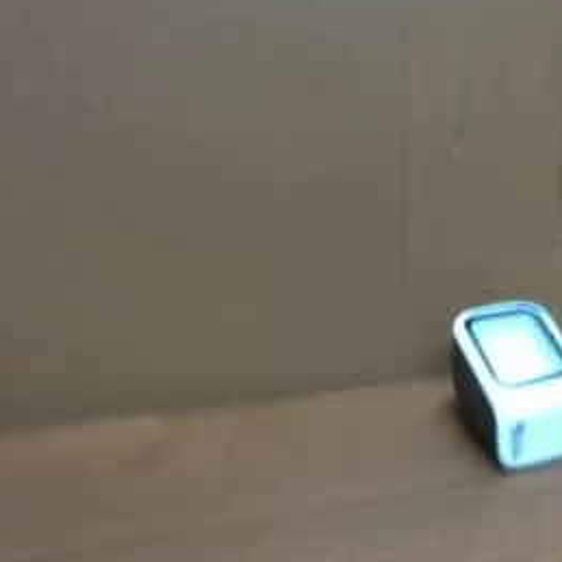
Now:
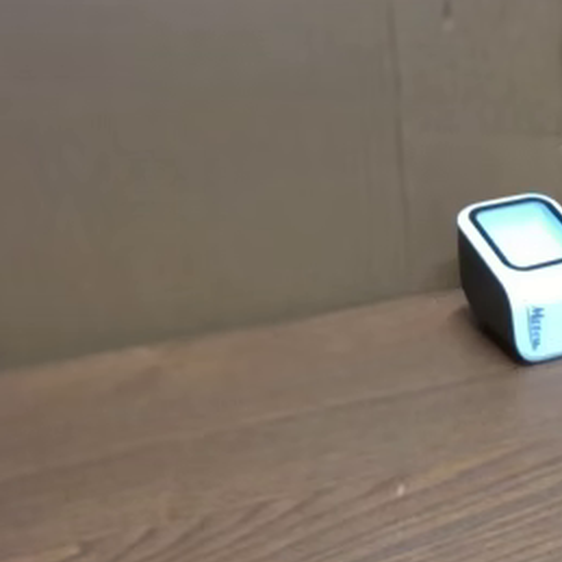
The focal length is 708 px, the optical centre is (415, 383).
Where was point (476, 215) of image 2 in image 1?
[470, 325]
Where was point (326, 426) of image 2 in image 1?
[322, 525]
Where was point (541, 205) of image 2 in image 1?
[530, 316]
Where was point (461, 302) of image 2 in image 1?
[449, 392]
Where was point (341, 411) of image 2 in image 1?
[336, 509]
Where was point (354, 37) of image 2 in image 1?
[369, 152]
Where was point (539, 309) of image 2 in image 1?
[521, 423]
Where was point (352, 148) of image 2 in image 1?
[360, 248]
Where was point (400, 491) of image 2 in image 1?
out of view
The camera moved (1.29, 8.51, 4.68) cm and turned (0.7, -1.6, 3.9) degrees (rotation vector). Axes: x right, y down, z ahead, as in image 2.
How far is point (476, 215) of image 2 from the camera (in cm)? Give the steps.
Match in image 1: (470, 325)
Lens distortion: small
Without the rotation = (470, 325) rotated by (-0.7, 1.6, -3.9) degrees = (486, 329)
Disparity in y = 329 - 215 = 114 px
Pixels from centre = 329 - 383 = -54 px
Depth = (focal length * move down - pixels from centre * move ahead) / disparity = (708 * 8.51 - (-54) * 4.68) / 114 = (6025.08 - (-252.72)) / 114 = 6277.8 / 114 = 55.1 cm
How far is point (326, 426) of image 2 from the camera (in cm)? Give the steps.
Match in image 1: (322, 525)
Lens distortion: small
Without the rotation = (322, 525) rotated by (-0.7, 1.6, -3.9) degrees = (352, 539)
Disparity in y = 539 - 426 = 113 px
Pixels from centre = 539 - 383 = 156 px
Depth = (focal length * move down - pixels from centre * move ahead) / disparity = (708 * 8.51 - 156 * 4.68) / 113 = (6025.08 - 730.08) / 113 = 5295 / 113 = 46.9 cm
